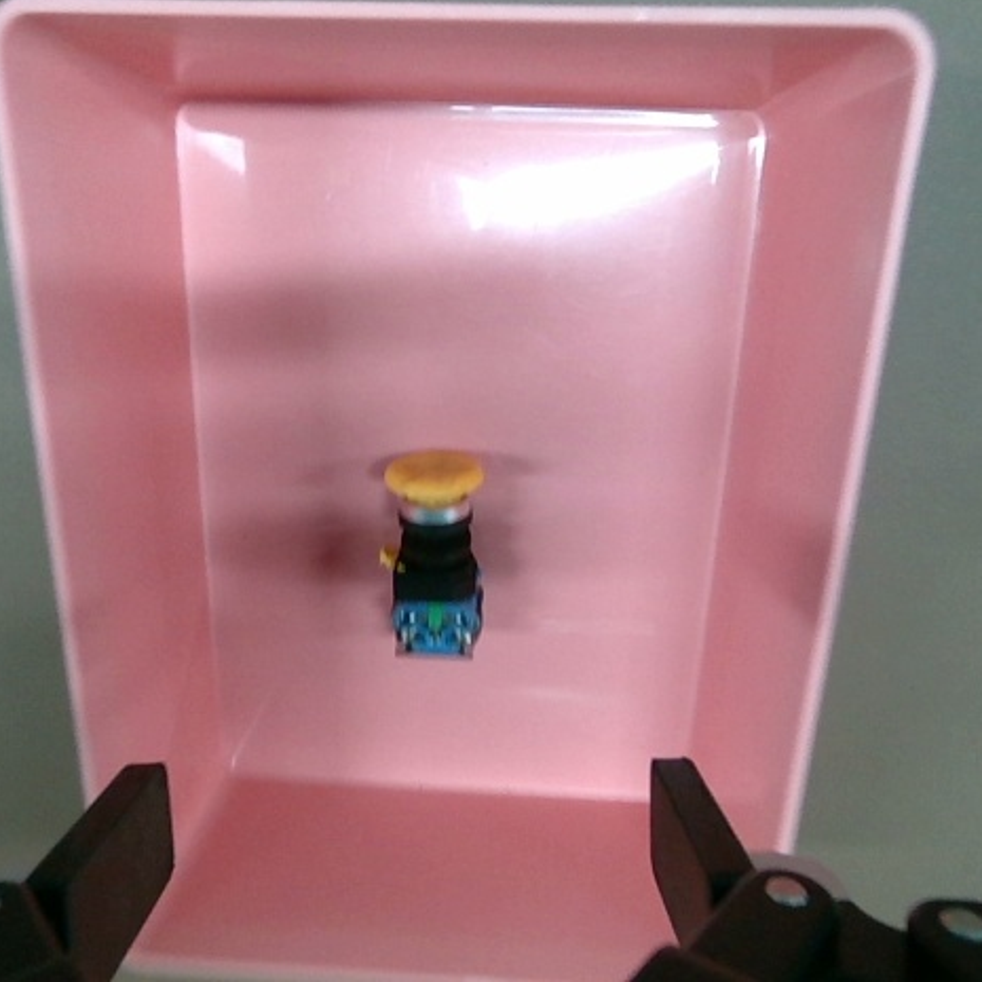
**What distance along the pointing axis separates the jaws from the pink tray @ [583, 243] (mm)? Digits only.**
157

**Please say whether the pink tray lies to the right of the robot's hand. Yes or no?**
Yes.

